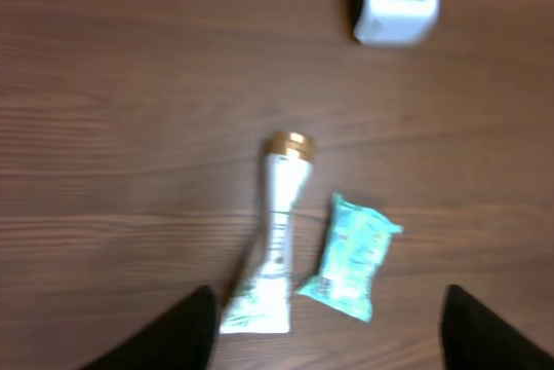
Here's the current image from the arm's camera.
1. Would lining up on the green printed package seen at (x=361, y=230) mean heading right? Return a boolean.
True
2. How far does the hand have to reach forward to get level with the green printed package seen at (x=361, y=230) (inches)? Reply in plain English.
Depth-wise, along the approach, the green printed package seen at (x=361, y=230) lies in front of the fingers by 9.6 in.
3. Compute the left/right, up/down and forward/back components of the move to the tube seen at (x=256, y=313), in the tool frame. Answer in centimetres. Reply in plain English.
Measured from the fingertips in the tool frame, the tube seen at (x=256, y=313) lies 6.5 cm to the left, 18.6 cm down and 16.9 cm forward.
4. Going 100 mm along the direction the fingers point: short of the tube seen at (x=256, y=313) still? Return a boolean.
True
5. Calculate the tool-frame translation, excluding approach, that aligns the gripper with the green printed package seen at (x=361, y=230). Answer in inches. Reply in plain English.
The in-plane displacement from the gripper axis to the green printed package seen at (x=361, y=230) amounts to 1.7 in to the right and 5.5 in down.
